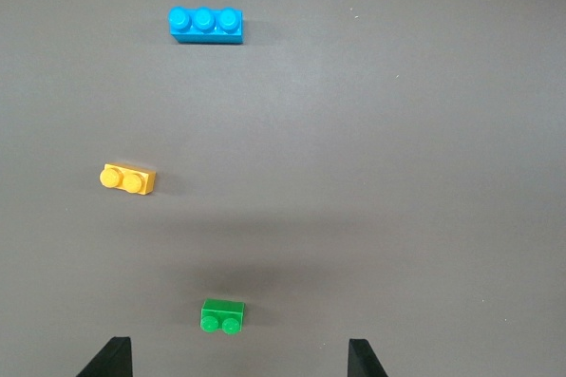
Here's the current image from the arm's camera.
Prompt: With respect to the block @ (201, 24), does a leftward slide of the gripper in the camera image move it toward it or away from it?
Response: toward it

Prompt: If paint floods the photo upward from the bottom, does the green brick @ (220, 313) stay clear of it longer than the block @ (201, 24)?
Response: no

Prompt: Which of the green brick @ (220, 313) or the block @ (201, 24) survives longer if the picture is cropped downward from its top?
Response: the green brick

